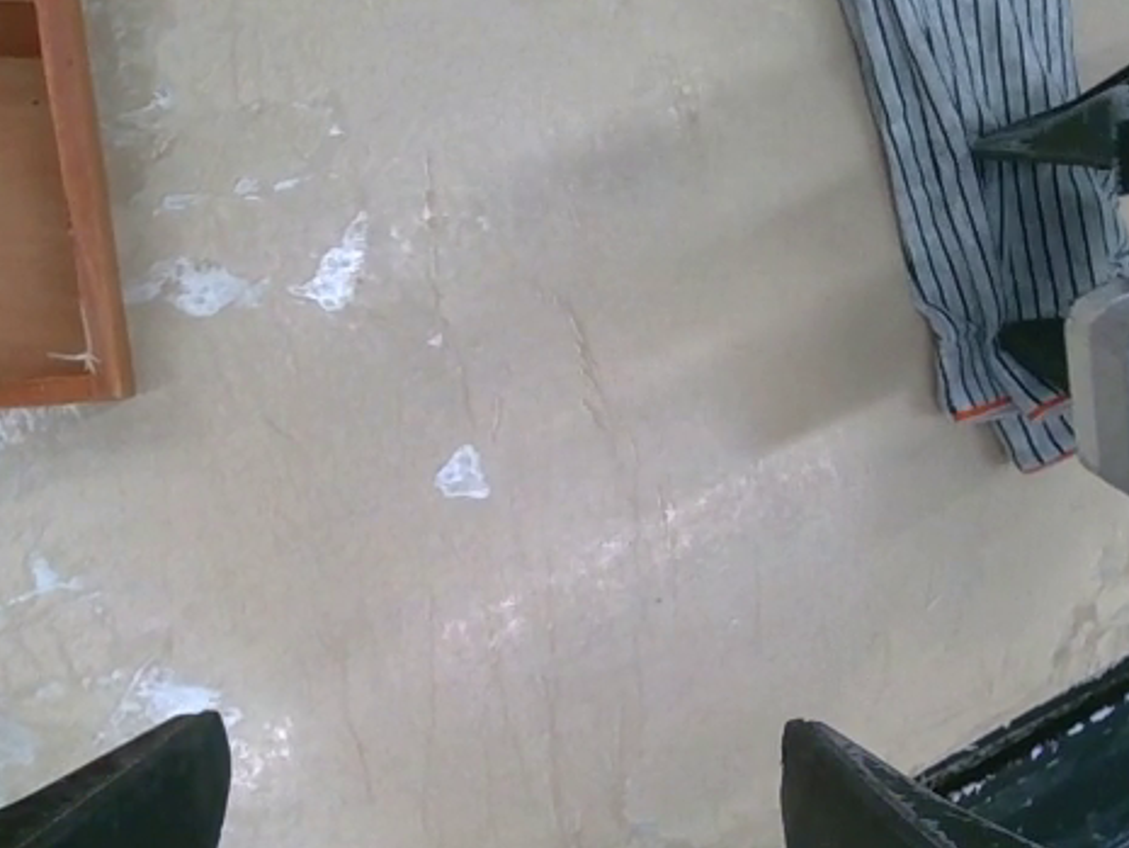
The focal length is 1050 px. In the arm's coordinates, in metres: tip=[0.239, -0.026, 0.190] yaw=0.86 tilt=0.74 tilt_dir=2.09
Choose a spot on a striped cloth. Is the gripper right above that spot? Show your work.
Striped cloth: pixel (1013, 232)
Where the gripper would land: (349, 557)
Gap right in the image ≈ 0.231 m
Gap up in the image ≈ 0.109 m
Image right, in the arm's axes = (cos(yaw), sin(yaw)) = (cos(0.86), sin(0.86)) = (0.652, 0.758)
Image up, in the arm's axes = (-sin(yaw), cos(yaw)) = (-0.758, 0.652)
Move = gap right × image right + gap up × image up = 0.231 × (0.652, 0.758) + 0.109 × (-0.758, 0.652) = (0.068, 0.246) m
Goal = tip + move = (0.239, -0.026) + (0.068, 0.246) = (0.307, 0.220) m
Length of the move = √(0.068² + 0.246²) = 0.255 m
Lined up (within 0.02 m)? 0.255 ≥ 0.02, so no
